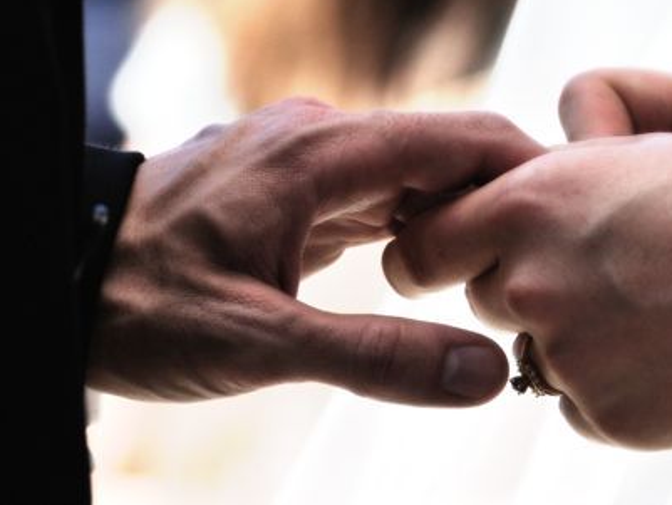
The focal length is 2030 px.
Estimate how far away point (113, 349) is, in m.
0.581
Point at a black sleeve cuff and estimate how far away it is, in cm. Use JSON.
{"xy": [101, 222], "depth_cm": 58.5}
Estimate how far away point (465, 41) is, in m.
0.843
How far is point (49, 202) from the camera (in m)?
0.501
